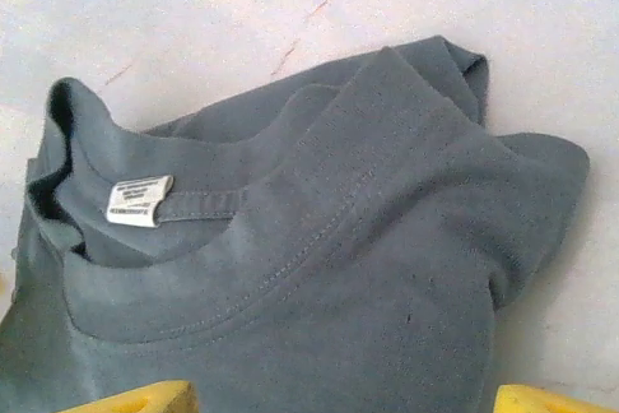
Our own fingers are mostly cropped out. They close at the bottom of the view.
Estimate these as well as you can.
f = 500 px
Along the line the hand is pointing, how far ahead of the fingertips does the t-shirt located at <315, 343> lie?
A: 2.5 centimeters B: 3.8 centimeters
B

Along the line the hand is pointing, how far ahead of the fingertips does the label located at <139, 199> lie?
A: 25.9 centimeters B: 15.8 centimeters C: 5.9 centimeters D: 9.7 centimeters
D

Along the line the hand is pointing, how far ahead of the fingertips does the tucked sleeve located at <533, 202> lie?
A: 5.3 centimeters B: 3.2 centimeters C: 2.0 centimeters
A

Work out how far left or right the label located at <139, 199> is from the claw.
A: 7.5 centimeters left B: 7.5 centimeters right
A

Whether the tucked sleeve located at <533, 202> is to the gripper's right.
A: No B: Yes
B

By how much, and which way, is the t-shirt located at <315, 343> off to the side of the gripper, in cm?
0.8 centimeters left.

